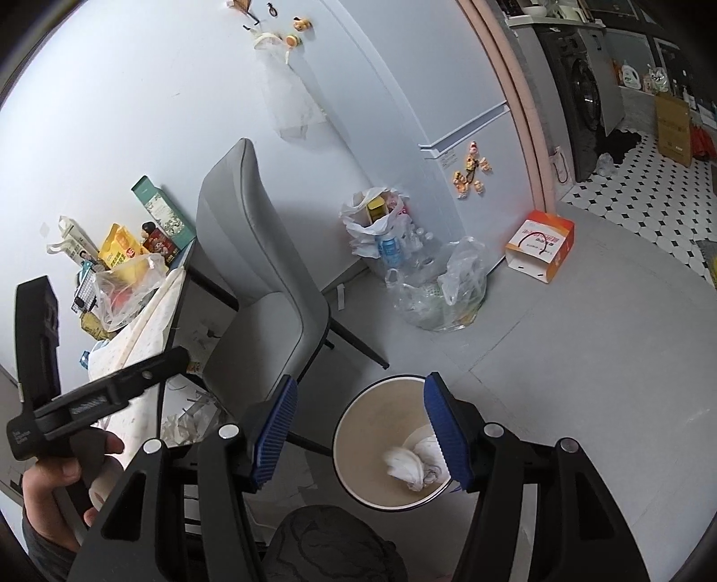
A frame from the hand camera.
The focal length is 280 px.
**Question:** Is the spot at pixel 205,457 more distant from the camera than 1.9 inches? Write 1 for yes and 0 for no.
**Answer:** 1

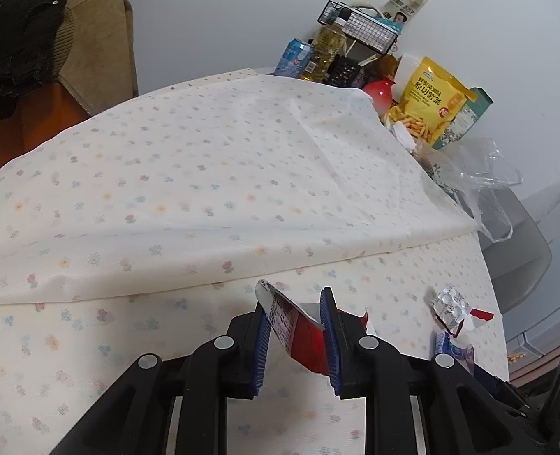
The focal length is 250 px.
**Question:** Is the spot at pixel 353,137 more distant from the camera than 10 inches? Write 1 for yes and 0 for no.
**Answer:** 1

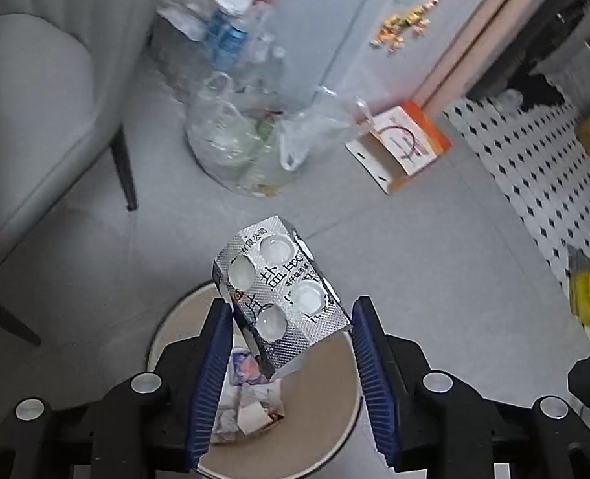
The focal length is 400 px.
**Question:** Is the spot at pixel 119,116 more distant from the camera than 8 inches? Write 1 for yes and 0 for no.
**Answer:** 1

